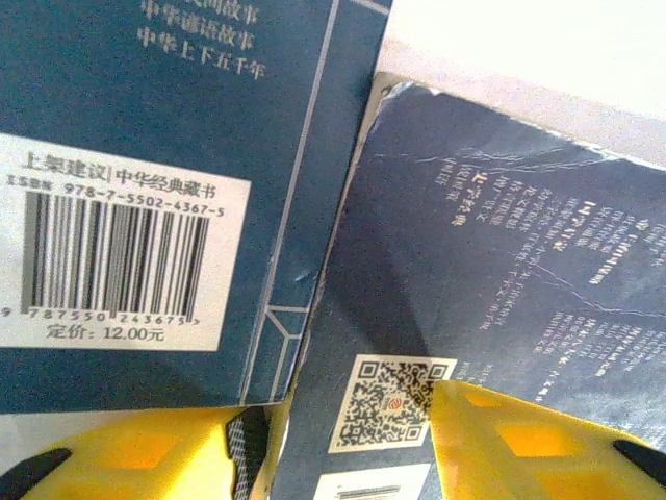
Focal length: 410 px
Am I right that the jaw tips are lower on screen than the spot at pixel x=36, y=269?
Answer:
Yes.
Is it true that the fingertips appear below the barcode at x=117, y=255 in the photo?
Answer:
Yes.
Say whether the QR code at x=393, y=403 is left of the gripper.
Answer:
No.
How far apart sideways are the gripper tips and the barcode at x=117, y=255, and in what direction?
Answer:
Looks like 3.2 centimeters to the left.
